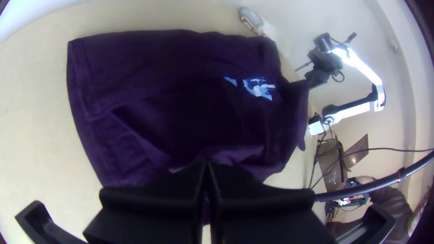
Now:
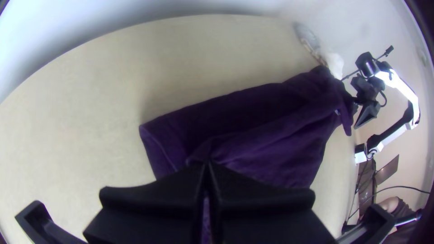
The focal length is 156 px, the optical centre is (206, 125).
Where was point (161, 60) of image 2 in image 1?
[94, 19]
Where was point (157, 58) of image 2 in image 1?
[92, 18]
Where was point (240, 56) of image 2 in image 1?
[157, 17]
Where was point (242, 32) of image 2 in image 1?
[167, 5]
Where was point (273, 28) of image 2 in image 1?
[208, 6]
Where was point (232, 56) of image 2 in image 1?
[149, 17]
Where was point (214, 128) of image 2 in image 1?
[108, 44]
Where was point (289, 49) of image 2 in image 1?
[219, 20]
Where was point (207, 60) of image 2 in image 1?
[126, 18]
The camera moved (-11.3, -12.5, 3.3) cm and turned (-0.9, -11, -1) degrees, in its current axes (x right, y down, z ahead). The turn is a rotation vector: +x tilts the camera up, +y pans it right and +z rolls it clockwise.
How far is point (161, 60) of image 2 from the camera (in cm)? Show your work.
Match in image 1: (94, 19)
Lens distortion: too large to triangulate
Estimated depth ~ 18.9 cm
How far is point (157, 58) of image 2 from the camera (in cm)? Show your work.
Match in image 1: (92, 18)
Lens distortion: too large to triangulate
Estimated depth ~ 18.7 cm
